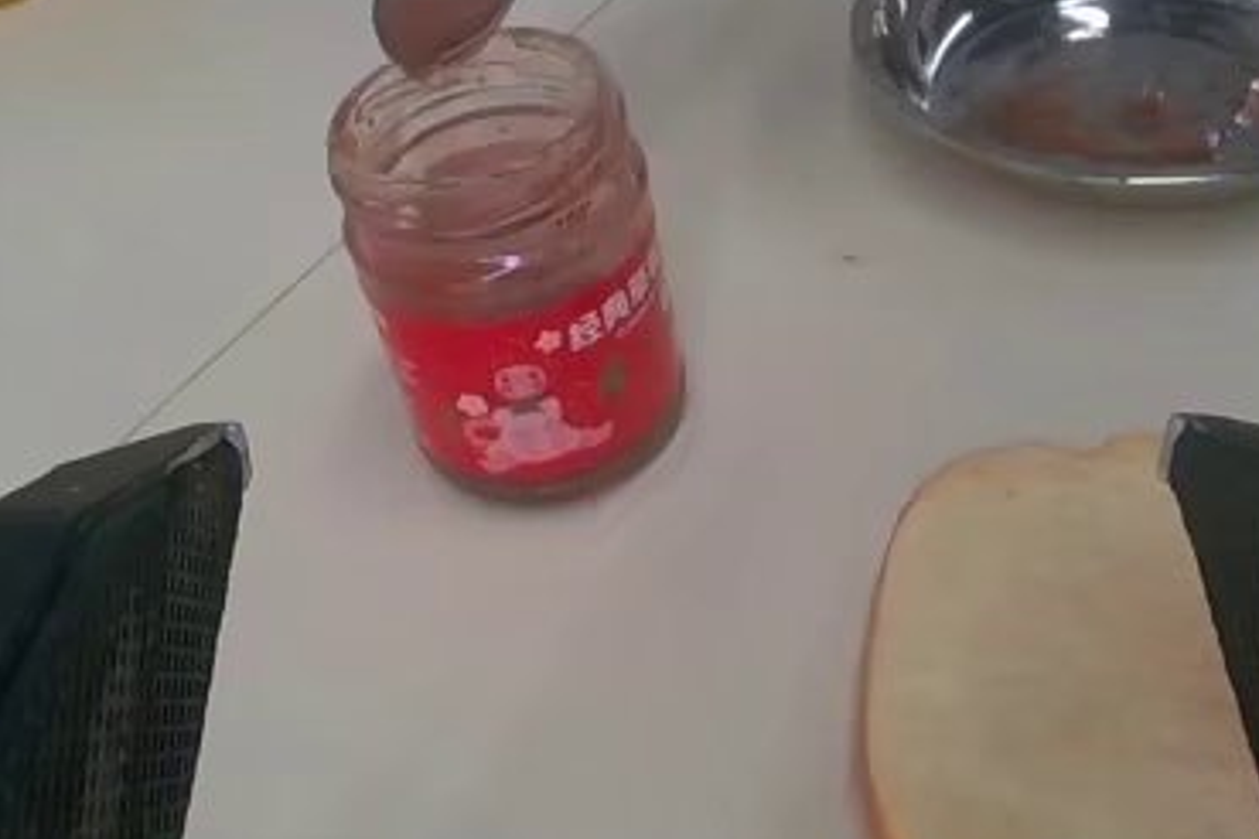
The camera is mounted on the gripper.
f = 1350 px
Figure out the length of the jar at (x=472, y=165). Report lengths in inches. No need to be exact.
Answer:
Estimated 3 in.
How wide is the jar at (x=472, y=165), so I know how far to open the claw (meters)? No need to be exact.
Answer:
Roughly 0.05 m.
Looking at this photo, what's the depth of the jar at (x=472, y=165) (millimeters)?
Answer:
Roughly 222 mm.
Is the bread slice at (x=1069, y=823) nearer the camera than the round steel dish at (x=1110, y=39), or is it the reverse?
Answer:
The bread slice is nearer.
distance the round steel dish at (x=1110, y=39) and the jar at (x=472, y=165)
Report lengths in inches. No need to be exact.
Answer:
My estimate is 8 in.
